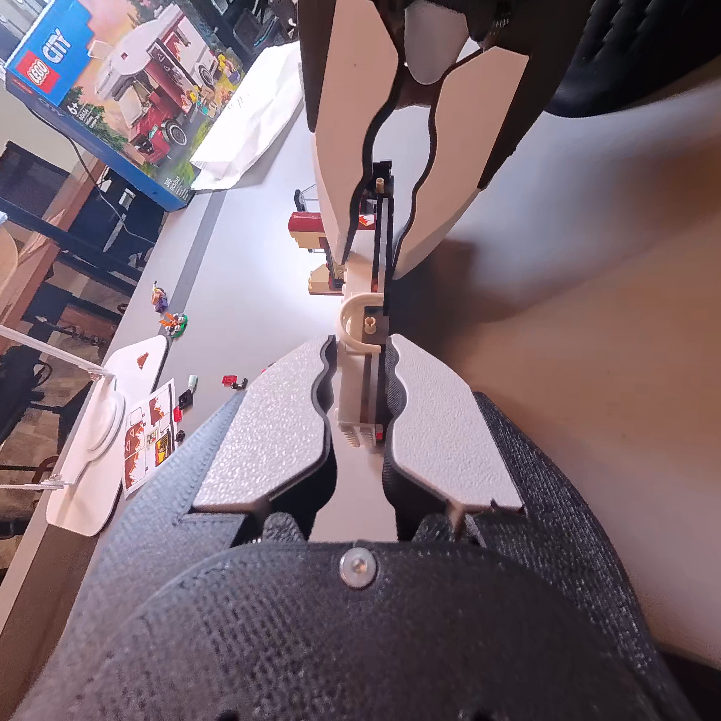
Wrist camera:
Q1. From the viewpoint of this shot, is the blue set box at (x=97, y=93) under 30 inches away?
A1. Yes

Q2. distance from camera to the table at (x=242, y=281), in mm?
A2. 342 millimetres

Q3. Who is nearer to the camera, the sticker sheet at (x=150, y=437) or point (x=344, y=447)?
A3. Point (x=344, y=447)

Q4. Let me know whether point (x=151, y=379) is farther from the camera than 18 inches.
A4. No

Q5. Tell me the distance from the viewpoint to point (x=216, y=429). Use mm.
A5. 80 millimetres

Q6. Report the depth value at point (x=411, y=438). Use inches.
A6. 3.1 inches

